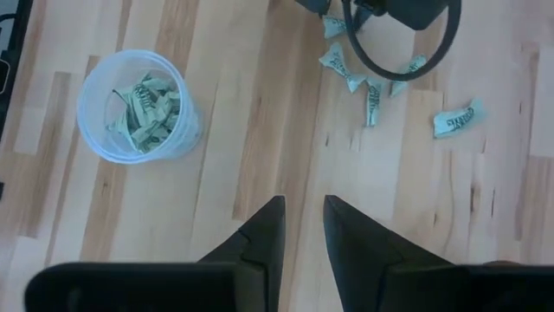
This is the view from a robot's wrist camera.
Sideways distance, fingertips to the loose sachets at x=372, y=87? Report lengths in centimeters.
Right: 9.5 cm.
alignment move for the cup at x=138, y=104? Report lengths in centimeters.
Left: 14.9 cm and up: 0.8 cm.
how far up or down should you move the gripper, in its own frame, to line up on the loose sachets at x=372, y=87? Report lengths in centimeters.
Up: 2.0 cm.
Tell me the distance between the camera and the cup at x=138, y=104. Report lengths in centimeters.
About 27.9 cm.
